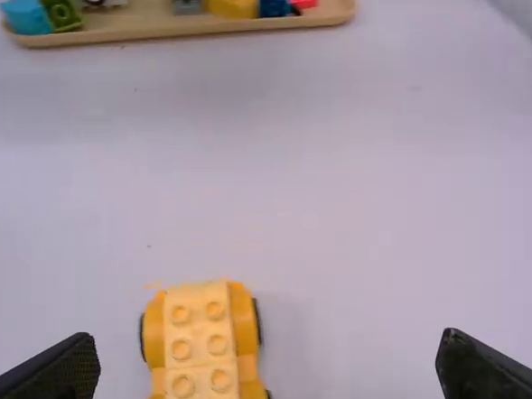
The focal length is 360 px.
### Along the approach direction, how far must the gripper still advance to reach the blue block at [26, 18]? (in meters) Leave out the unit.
0.310

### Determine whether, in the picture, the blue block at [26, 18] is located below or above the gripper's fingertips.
above

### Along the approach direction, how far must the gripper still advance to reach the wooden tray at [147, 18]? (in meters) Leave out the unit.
0.381

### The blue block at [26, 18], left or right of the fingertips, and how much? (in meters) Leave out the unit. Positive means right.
-0.226

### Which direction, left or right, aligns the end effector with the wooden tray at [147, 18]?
left

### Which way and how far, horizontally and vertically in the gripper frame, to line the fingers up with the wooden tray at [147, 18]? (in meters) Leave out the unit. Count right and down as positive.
-0.132, -0.105

